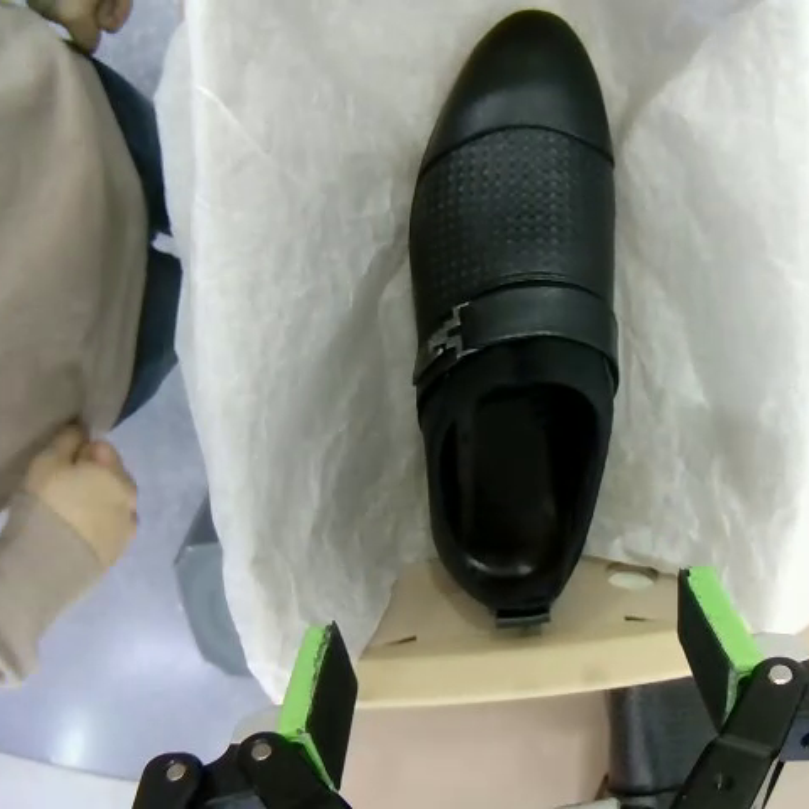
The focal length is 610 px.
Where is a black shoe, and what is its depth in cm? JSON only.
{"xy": [514, 189], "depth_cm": 23.7}
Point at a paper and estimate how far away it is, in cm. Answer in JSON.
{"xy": [781, 127], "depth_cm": 17.9}
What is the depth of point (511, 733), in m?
0.382
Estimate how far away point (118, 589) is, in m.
1.364
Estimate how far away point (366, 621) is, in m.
0.268
